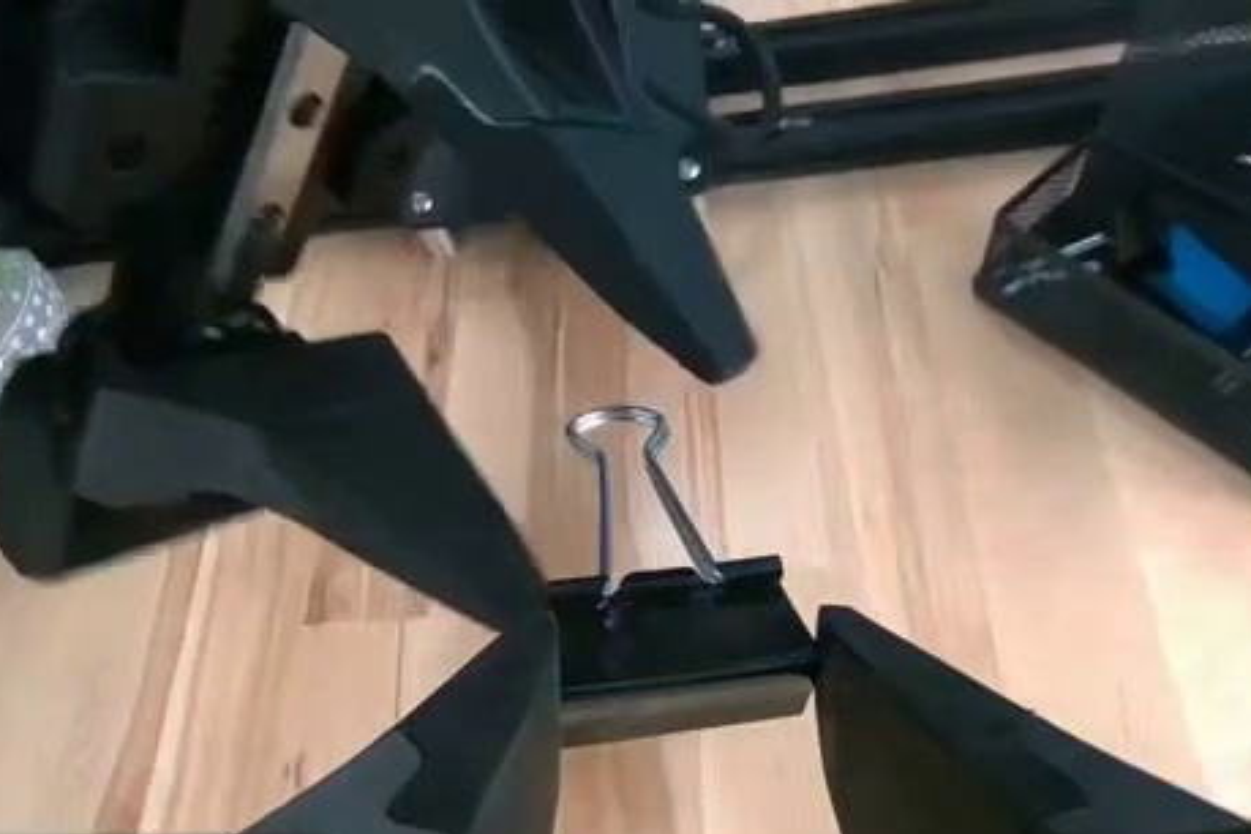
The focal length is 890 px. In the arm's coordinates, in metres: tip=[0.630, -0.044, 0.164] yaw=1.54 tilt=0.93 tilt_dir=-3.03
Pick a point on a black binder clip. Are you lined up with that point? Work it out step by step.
Black binder clip: pixel (669, 644)
Going straight down, the gripper lands at: (693, 642)
Offset right in the picture ≈ -0.003 m
Offset up in the picture ≈ 0.000 m
Picture right, in the arm's axes = (cos(yaw), sin(yaw)) = (cos(1.54), sin(1.54)) = (0.031, 1.000)
Picture up, in the arm's axes = (-sin(yaw), cos(yaw)) = (-1.000, 0.031)
Move = offset right × picture right + offset up × picture up = -0.003 × (0.031, 1.000) + 0.000 × (-1.000, 0.031) = (0.000, -0.003) m
Goal = tip + move = (0.630, -0.044) + (0.000, -0.003) = (0.630, -0.047) m
Length of the move = √(0.000² + (-0.003)²) = 0.003 m
Lined up (within 0.02 m)? 0.003 < 0.02, so yes
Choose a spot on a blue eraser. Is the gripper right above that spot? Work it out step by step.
Blue eraser: pixel (1216, 276)
Going straight down, the gripper lands at: (693, 642)
Offset right in the picture ≈ 0.151 m
Offset up in the picture ≈ 0.152 m
Picture right, in the arm's axes = (cos(yaw), sin(yaw)) = (cos(1.54), sin(1.54)) = (0.031, 1.000)
Picture up, in the arm's axes = (-sin(yaw), cos(yaw)) = (-1.000, 0.031)
Move = offset right × picture right + offset up × picture up = 0.151 × (0.031, 1.000) + 0.152 × (-1.000, 0.031) = (-0.147, 0.156) m
Goal = tip + move = (0.630, -0.044) + (-0.147, 0.156) = (0.483, 0.112) m
Length of the move = √((-0.147)² + 0.156²) = 0.214 m
Lined up (within 0.02 m)? 0.214 ≥ 0.02, so no
